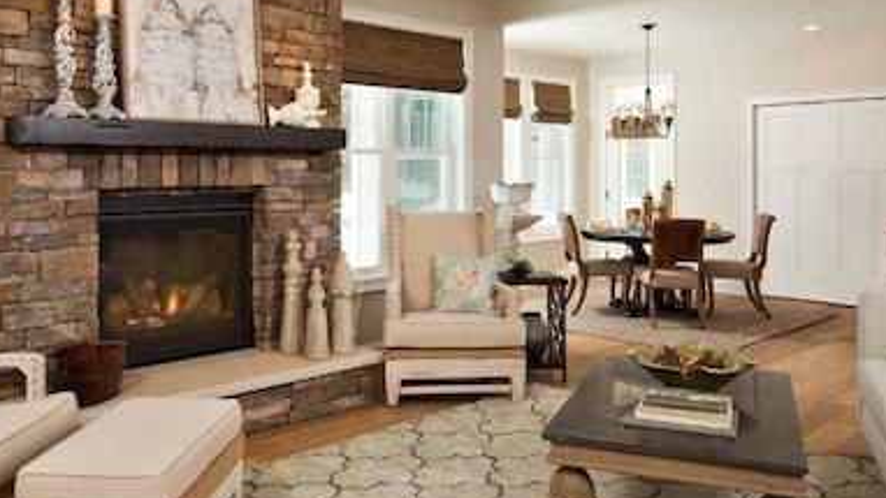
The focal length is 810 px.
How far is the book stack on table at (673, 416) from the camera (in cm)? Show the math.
Endpoints: (627, 410), (738, 422)
Physical span ~ 34.7 cm
Apparent span = sqrt((738 - 627)**2 + (422 - 410)**2) = 112 px
Distance from the camera = focal length * physical span / apparent span = 810 * 34.7 / 112 = 251.0 cm
